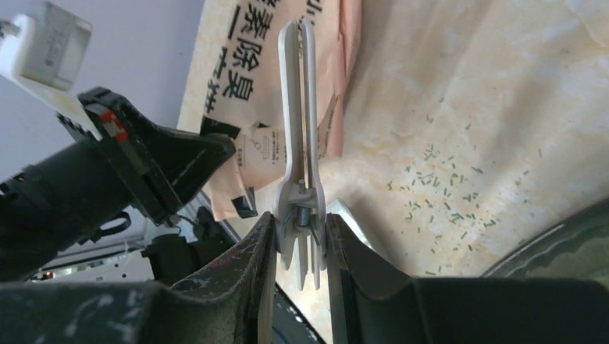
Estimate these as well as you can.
The depth offset of the spot at 359,137 relative to the spot at 59,60 is 21.6cm.
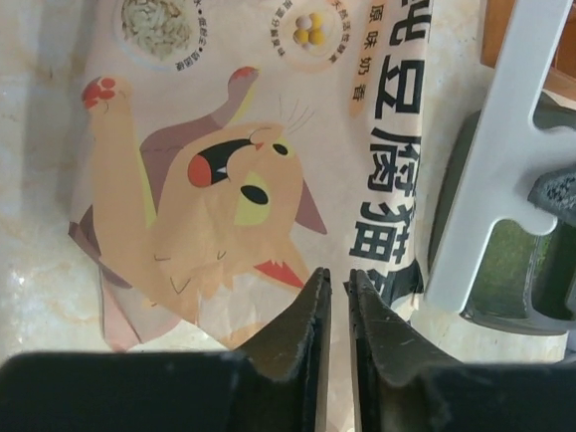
The depth offset of the spot at 348,138 relative to the spot at 574,396 is 15.5cm.
